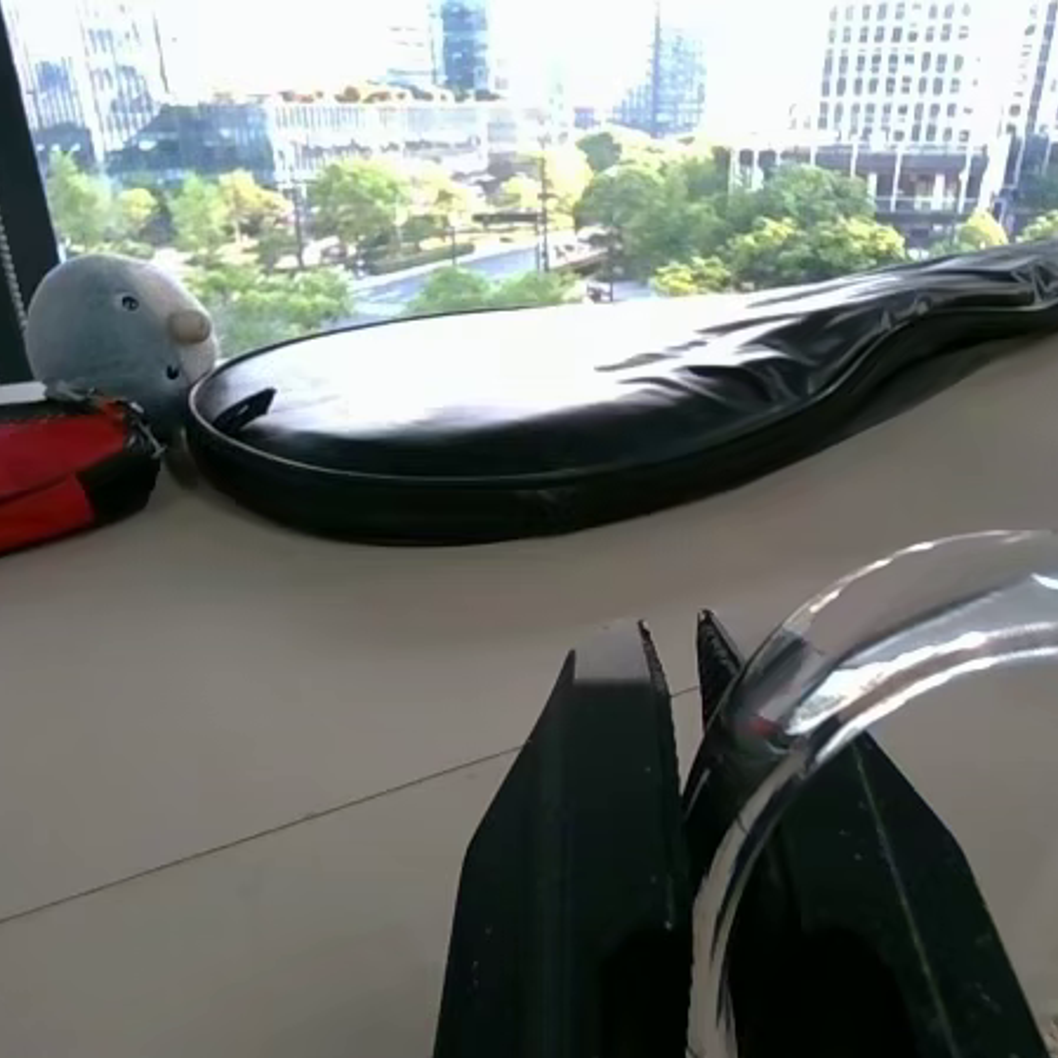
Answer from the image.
The width of the grey plush toy is 6.6 cm.
